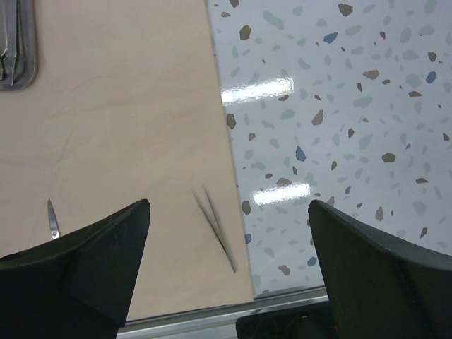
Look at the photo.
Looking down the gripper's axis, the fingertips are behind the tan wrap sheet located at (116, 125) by 19.8 cm.
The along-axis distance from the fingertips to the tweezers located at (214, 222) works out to 11.2 cm.
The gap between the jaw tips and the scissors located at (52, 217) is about 33.7 cm.
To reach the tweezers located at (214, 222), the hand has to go left.
